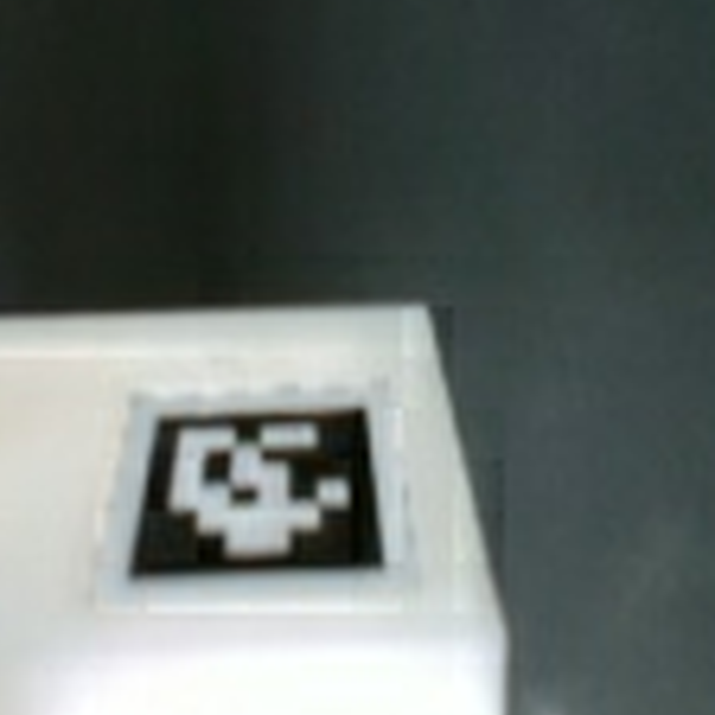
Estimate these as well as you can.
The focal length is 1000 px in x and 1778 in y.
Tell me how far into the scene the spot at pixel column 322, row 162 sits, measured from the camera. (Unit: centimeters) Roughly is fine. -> About 16 centimeters from the camera.
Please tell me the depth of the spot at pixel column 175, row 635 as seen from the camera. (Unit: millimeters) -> I'd say 75 millimeters.
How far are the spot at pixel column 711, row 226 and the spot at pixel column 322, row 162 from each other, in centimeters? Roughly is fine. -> Close to 6 centimeters.
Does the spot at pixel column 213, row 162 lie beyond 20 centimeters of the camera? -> no
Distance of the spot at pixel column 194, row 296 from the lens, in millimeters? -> Looks like 162 millimeters.
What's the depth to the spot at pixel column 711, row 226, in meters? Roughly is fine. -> Close to 0.17 meters.
